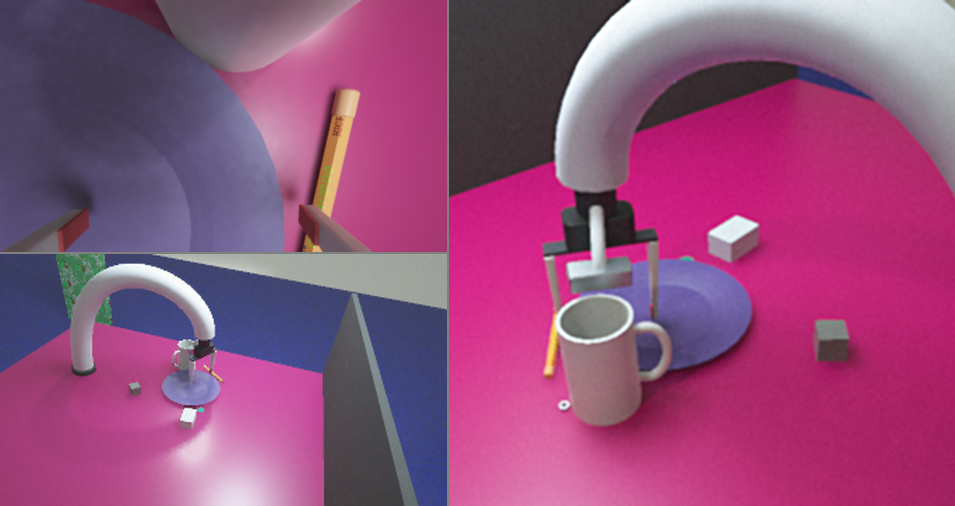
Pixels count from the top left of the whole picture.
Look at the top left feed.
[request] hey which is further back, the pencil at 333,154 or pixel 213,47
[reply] The pencil at 333,154 is deeper.
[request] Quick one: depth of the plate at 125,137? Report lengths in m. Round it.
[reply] Roughly 0.11m.
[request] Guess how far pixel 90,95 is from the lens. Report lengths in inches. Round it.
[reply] Pixel 90,95 sits about 4in away.
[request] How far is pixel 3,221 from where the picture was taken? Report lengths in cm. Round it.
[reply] About 11cm from the camera.
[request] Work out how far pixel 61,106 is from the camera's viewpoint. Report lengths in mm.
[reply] Looks like 102mm.
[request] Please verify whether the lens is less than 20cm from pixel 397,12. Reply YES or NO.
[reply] YES
